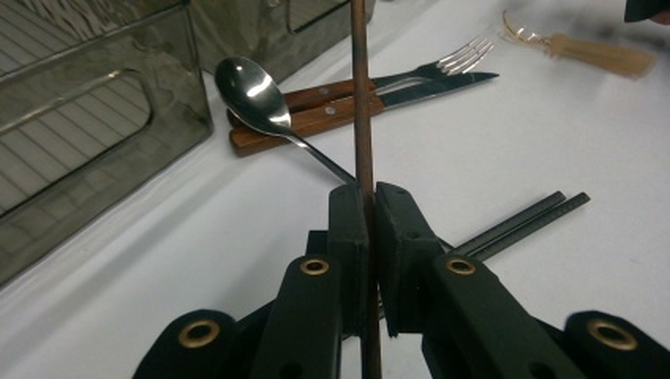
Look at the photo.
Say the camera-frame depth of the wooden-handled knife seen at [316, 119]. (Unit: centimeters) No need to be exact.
21 centimeters
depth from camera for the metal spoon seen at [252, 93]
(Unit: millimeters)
186 millimeters
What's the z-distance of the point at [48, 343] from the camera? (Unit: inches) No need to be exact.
5 inches
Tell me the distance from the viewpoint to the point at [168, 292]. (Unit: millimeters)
146 millimeters
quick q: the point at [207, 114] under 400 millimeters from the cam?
yes
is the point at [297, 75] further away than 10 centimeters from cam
yes
